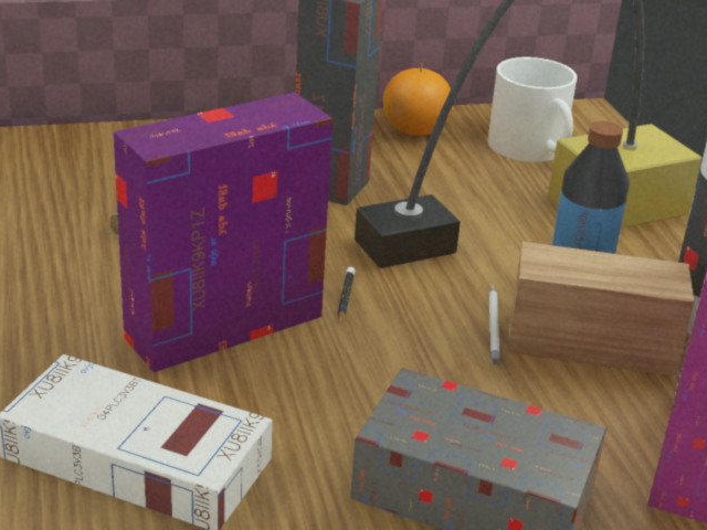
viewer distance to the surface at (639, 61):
119.8 cm
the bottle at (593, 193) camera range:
106.8 cm
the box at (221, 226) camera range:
95.8 cm
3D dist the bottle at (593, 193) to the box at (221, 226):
34.3 cm
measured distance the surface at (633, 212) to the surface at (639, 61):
15.8 cm
